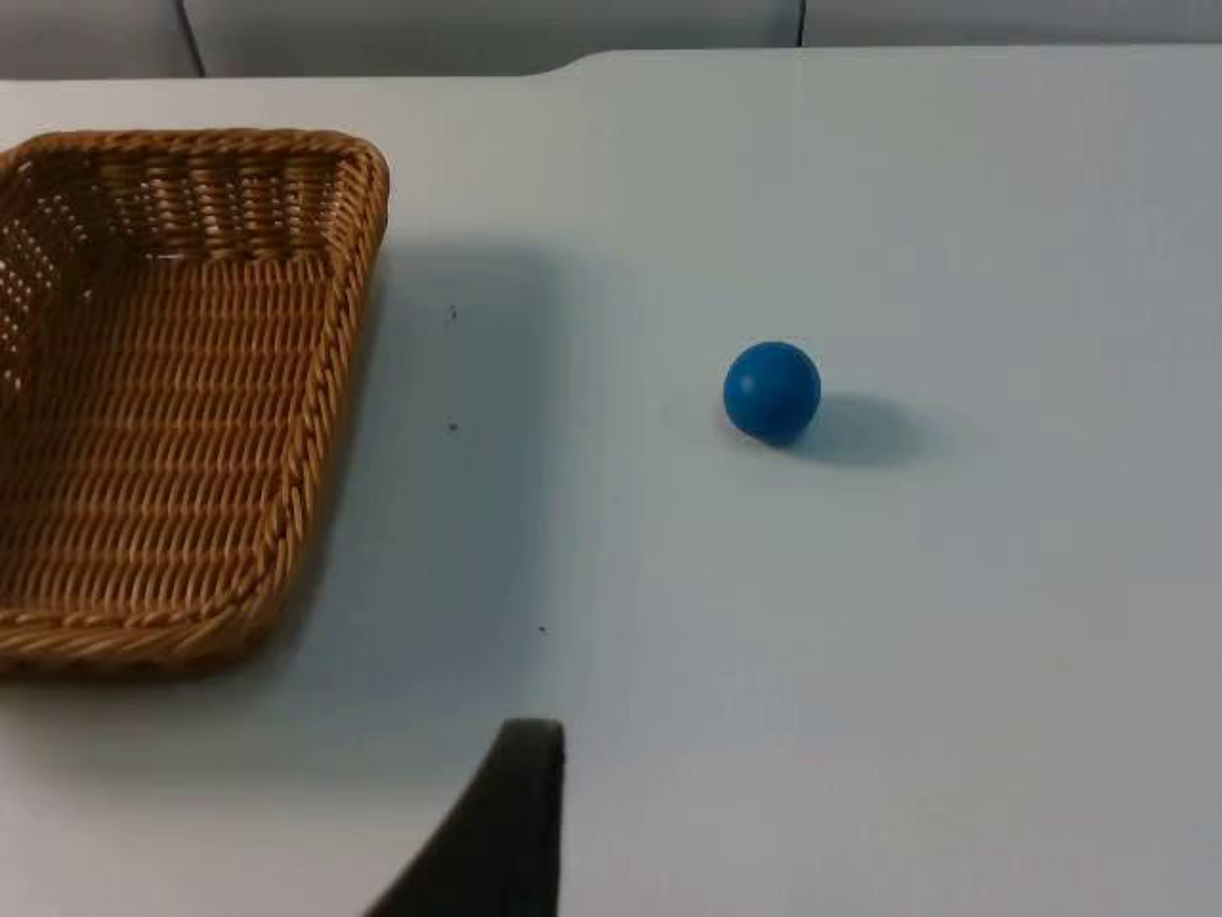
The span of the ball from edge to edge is 0.041 m.
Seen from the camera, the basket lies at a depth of 0.528 m.
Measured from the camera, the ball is 0.485 m away.
